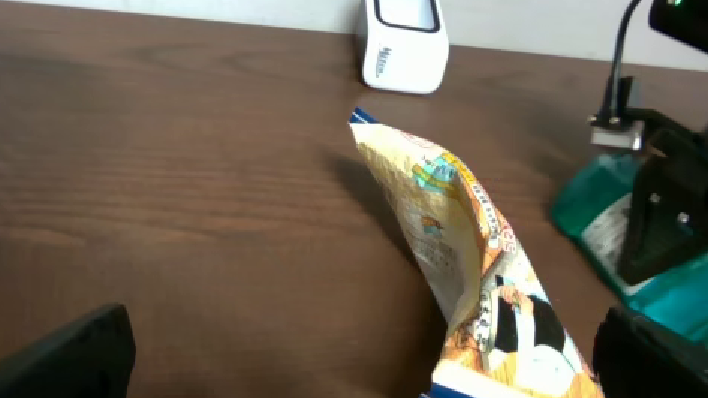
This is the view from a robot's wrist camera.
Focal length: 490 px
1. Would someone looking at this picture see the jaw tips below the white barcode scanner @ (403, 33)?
yes
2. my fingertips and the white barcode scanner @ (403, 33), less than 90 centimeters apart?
yes
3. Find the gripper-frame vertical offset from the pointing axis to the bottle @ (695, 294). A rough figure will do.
13 centimeters down
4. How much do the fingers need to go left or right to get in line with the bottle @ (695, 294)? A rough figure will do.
21 centimeters right
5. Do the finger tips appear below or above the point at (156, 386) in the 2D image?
above
